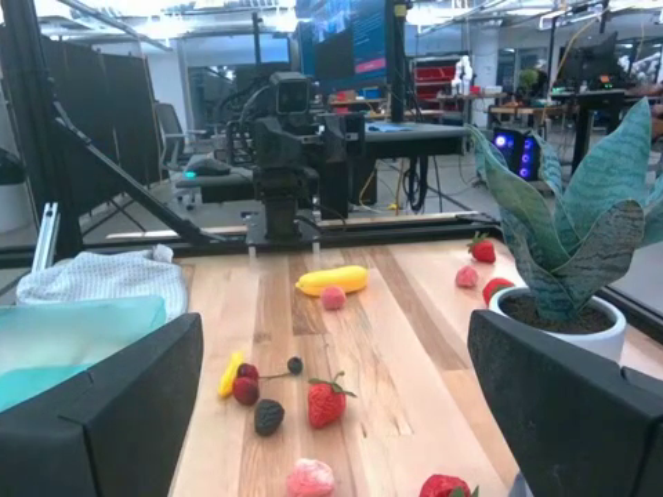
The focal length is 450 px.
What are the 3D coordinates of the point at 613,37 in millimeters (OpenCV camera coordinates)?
(2274, -1702, 3811)

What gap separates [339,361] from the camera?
0.444m

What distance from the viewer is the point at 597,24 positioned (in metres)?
4.104

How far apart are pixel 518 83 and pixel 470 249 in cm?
431.8

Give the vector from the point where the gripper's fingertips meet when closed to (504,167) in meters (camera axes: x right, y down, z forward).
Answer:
(0.121, -0.076, 0.219)

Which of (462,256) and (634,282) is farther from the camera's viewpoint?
(634,282)

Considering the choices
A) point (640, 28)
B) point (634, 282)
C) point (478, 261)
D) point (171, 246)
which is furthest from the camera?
point (640, 28)

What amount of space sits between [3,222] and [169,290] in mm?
3972

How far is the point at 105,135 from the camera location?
160.59 inches

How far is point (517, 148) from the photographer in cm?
449.3

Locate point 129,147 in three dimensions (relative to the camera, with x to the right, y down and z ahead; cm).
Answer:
(-212.2, -106.5, 454.3)

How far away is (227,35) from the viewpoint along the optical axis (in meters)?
4.626

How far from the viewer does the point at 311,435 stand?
0.346 metres

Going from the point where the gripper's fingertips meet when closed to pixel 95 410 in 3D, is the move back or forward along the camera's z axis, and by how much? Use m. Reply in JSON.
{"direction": "back", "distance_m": 0.052}

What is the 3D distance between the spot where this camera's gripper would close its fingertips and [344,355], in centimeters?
35.3

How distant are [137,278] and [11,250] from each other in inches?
12.78

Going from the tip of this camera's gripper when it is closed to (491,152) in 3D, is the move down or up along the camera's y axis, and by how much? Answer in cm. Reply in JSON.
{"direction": "up", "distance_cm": 8.7}

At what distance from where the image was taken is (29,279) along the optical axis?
57.2 cm

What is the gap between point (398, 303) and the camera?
565 mm

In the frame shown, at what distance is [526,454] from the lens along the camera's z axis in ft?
0.287

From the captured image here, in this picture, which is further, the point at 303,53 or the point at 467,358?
the point at 303,53

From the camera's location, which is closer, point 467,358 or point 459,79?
point 467,358

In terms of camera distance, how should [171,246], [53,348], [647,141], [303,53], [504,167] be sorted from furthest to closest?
[303,53], [171,246], [53,348], [647,141], [504,167]

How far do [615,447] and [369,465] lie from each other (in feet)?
0.919

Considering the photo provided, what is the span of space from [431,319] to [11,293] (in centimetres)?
56.8

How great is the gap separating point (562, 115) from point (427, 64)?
4.341 ft

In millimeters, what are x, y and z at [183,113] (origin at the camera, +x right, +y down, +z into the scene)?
(-1716, -1555, 5061)
